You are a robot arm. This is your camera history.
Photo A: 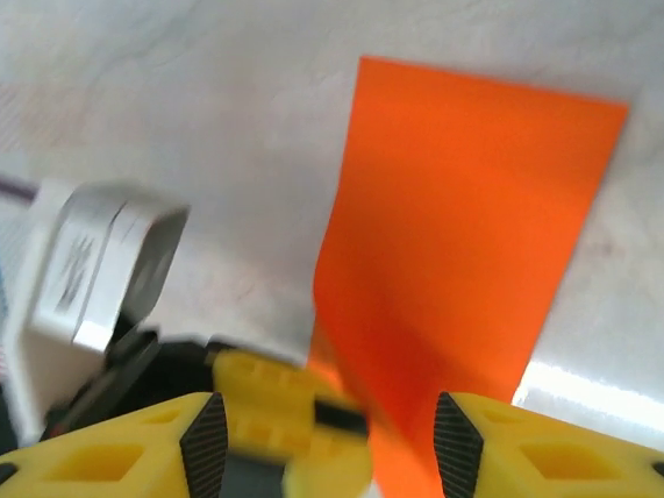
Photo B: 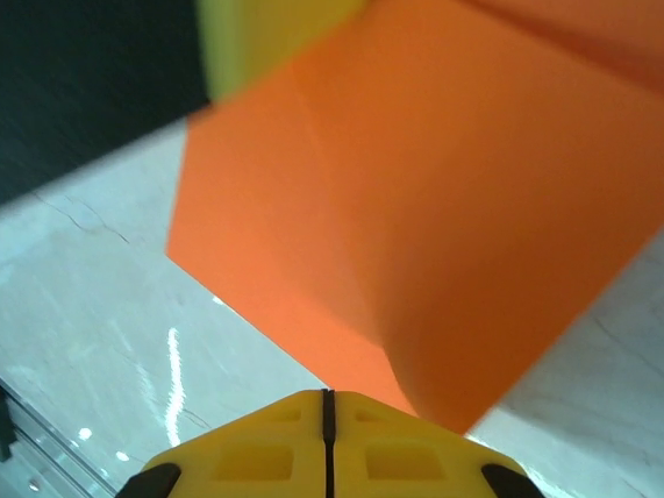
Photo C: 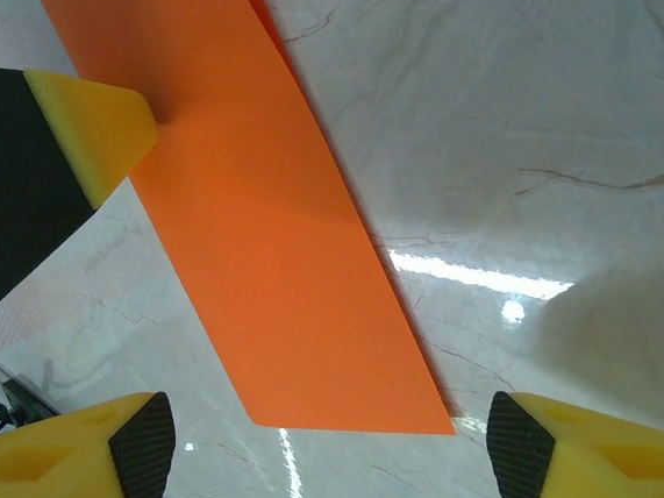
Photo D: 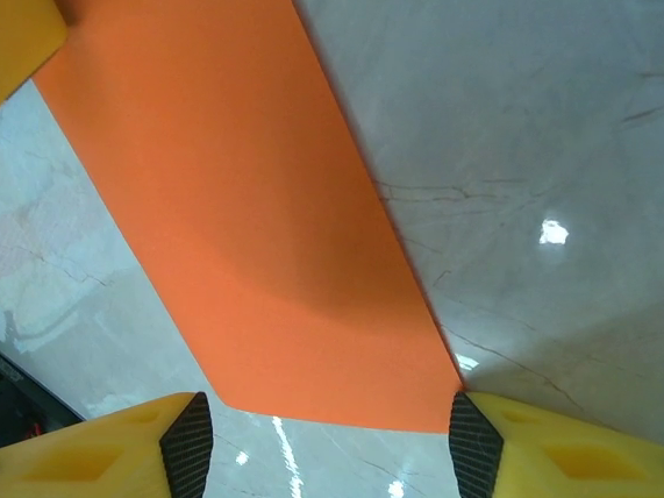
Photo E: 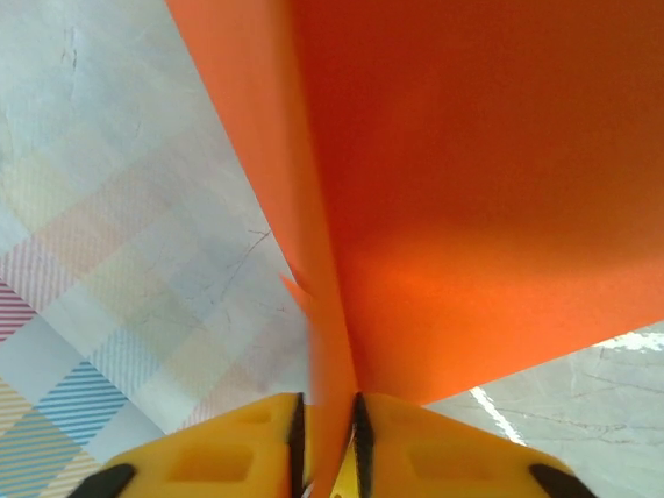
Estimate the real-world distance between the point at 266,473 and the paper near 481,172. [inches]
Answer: about 2.4 inches
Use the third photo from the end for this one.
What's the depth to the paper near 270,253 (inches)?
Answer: about 5.6 inches
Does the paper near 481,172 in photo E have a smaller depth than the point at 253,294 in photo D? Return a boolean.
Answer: true
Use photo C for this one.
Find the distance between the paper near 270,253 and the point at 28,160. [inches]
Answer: about 2.7 inches
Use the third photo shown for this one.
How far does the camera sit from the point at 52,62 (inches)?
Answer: about 7.0 inches
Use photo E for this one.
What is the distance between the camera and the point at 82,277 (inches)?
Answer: about 12.3 inches
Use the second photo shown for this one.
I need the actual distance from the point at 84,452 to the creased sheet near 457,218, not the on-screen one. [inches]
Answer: about 9.7 inches
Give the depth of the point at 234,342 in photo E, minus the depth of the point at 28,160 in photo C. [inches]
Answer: 4.8 inches
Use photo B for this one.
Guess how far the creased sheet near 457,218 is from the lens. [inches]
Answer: about 3.4 inches
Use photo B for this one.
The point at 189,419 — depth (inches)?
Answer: about 6.6 inches
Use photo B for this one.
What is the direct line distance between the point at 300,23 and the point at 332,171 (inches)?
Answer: about 1.4 inches
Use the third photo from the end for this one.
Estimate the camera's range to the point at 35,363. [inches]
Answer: about 15.0 inches
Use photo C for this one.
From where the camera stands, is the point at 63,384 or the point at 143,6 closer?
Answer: the point at 143,6
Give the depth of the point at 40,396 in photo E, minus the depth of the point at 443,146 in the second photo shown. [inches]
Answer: 19.7 inches
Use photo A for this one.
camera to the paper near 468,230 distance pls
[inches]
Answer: about 6.5 inches
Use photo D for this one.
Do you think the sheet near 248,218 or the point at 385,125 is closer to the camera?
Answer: the point at 385,125
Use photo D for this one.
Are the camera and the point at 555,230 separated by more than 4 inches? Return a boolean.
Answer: false
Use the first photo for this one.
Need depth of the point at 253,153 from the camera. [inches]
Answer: about 8.9 inches
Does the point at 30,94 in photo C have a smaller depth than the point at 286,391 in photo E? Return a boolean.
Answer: true
